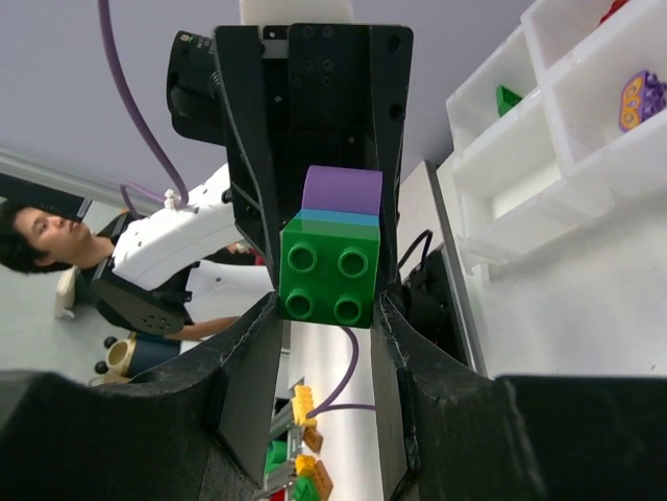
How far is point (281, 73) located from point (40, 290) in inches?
106.12

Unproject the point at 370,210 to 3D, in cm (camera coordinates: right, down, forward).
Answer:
(1.2, -1.5, 16.2)

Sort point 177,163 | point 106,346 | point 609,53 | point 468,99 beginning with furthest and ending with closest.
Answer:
1. point 106,346
2. point 177,163
3. point 468,99
4. point 609,53

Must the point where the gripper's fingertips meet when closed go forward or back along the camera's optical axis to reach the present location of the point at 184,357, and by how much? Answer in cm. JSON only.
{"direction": "back", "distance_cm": 6.3}

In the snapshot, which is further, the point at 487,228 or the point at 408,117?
the point at 408,117

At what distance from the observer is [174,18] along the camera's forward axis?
52.2cm

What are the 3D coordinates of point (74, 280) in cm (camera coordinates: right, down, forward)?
(-150.8, 17.9, 228.8)

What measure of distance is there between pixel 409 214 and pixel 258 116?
0.55 metres

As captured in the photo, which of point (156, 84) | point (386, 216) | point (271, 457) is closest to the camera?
point (386, 216)

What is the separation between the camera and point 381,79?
193 millimetres

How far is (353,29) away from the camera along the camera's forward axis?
0.640 ft

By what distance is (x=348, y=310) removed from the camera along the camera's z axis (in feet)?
0.45

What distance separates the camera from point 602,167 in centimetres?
32.5

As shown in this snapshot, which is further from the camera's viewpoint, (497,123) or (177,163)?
(177,163)

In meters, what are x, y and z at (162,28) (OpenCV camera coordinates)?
(-0.236, -0.289, 0.532)

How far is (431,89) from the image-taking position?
0.62 m

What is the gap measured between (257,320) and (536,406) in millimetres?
87

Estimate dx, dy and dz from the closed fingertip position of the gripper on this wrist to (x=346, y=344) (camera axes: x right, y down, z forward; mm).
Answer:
(15, 168, 644)

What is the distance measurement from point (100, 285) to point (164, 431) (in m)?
0.44

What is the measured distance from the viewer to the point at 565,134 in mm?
359

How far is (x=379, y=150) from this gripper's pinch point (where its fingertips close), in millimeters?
78

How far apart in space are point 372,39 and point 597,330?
1.062ft

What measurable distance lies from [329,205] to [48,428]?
0.13 meters

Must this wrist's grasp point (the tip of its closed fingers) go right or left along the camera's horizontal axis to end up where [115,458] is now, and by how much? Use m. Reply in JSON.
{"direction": "left", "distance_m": 0.020}

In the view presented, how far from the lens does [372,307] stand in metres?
0.13

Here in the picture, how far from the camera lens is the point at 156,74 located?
1.906 feet
